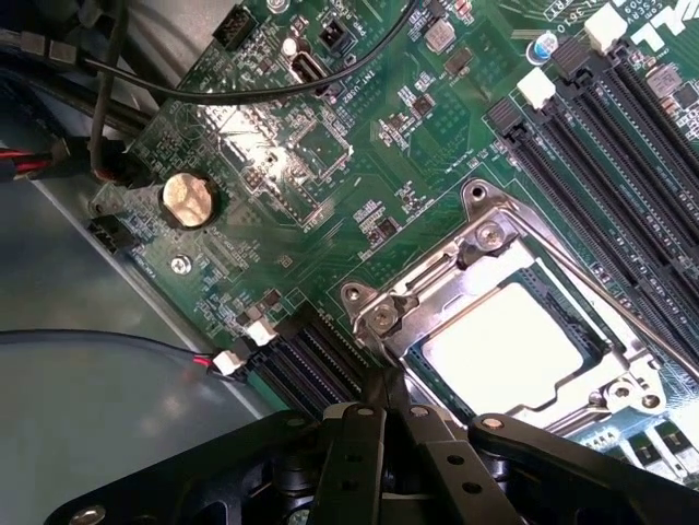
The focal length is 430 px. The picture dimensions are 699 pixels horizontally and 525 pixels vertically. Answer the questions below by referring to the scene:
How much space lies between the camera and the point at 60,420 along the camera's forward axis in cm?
12.1

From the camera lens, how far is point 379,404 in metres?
0.124

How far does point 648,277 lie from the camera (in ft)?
0.446

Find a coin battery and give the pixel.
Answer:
(185, 201)

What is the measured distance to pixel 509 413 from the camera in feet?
0.507

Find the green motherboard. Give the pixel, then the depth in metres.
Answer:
[327,208], 0.155 metres

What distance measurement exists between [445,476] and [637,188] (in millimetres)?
106

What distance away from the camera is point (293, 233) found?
0.160 meters

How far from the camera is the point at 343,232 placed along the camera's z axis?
0.156 m

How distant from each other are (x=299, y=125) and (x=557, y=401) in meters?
0.132

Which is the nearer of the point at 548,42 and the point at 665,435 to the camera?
the point at 548,42

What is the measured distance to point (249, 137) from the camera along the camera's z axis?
0.153m

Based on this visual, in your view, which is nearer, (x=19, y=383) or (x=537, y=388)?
(x=19, y=383)

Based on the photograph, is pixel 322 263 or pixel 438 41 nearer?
pixel 438 41

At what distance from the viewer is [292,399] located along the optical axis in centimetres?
17.7

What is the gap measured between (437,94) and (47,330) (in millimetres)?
143

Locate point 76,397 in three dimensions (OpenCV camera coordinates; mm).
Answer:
(-82, 39, 129)

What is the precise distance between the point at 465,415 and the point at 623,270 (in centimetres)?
7.5

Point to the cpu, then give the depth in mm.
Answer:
[509,346], 147 mm

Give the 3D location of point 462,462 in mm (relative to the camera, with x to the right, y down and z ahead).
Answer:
(23, 40, 87)
